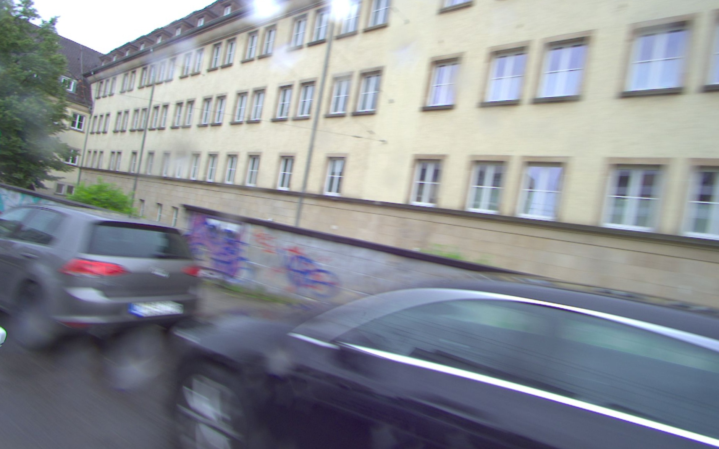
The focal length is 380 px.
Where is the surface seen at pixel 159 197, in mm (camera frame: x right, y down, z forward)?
(-15696, -2004, 29693)

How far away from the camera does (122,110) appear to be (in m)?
37.3

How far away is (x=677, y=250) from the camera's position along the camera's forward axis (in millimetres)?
9763

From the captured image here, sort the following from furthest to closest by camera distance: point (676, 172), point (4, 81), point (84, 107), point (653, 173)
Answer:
1. point (84, 107)
2. point (4, 81)
3. point (653, 173)
4. point (676, 172)

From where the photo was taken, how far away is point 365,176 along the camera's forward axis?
660 inches

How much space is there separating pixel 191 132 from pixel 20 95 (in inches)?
367

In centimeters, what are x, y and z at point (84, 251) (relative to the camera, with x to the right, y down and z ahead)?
(-275, 26, 376)

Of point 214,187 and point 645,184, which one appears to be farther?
point 214,187

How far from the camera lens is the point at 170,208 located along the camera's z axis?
2835 centimetres

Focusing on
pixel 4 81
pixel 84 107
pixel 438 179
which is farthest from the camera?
pixel 84 107

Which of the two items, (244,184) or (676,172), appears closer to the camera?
(676,172)

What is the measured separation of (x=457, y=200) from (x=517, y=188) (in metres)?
2.14

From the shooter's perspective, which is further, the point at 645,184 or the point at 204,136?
the point at 204,136

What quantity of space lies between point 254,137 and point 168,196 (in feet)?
35.2

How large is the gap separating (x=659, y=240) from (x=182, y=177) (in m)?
27.7

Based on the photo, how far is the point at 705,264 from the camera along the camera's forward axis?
30.9 ft

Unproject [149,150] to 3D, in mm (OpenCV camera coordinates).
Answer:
(-17671, -6006, 31982)

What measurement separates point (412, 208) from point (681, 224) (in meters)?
8.03

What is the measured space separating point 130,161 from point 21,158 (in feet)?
46.3

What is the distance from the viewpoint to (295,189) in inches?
774

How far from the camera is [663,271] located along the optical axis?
9.91m

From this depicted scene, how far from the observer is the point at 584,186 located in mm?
11353

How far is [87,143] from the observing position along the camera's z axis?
43.4m
